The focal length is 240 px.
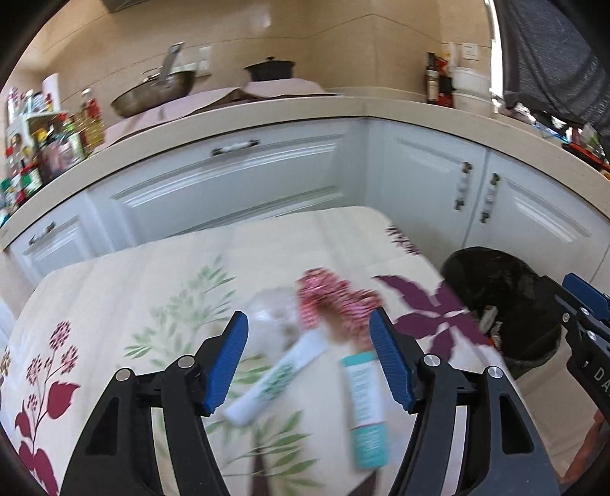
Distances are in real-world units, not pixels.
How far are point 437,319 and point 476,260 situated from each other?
0.292 m

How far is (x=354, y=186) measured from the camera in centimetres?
75.5

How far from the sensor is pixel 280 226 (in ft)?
1.091

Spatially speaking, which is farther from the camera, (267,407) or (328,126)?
(328,126)

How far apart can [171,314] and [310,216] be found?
0.237 m

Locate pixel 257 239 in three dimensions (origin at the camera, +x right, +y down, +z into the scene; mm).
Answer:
(-68, -23, 310)

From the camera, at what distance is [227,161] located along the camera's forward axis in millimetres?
516

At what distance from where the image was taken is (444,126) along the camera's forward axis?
0.401 metres

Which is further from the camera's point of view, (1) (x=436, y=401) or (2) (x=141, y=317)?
(2) (x=141, y=317)

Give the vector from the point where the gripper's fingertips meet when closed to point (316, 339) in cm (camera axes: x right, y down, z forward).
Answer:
(0.7, 2.7, 3.7)

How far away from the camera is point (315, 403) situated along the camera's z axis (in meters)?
0.142

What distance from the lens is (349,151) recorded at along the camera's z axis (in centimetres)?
67.0

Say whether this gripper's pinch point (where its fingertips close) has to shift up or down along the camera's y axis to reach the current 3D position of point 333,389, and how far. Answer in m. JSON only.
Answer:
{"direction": "down", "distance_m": 0.062}

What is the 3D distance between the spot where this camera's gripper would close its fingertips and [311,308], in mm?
53

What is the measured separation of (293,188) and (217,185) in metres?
0.219

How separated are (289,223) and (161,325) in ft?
0.724

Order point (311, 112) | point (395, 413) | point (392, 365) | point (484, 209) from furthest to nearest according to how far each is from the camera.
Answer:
point (311, 112) → point (484, 209) → point (395, 413) → point (392, 365)

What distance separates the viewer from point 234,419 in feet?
0.402

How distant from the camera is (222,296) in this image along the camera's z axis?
9.09 inches

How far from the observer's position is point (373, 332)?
11.0 centimetres

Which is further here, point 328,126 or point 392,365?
point 328,126

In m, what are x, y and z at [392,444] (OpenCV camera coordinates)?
(0.056, 0.125, 0.111)

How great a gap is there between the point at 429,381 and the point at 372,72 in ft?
2.970

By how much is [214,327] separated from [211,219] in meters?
0.444

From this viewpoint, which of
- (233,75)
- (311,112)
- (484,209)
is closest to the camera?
(484,209)

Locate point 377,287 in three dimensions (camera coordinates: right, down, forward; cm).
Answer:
(7.0, 3.1, 22.7)

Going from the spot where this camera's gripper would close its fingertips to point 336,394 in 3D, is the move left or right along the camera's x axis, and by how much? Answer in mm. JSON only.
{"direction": "right", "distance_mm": 20}
